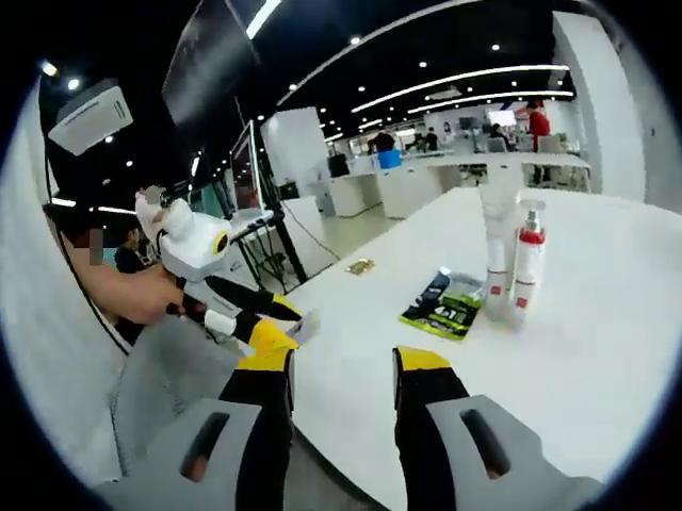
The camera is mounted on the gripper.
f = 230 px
please estimate depth for the surface at (364, 407)
About 21.7 cm.
Compared to the surface at (421, 396), how much farther from the lens is the surface at (406, 125)?
It's 512.2 cm deeper.
Estimate the distance between the camera and the surface at (342, 220).
The depth is 385.8 cm.
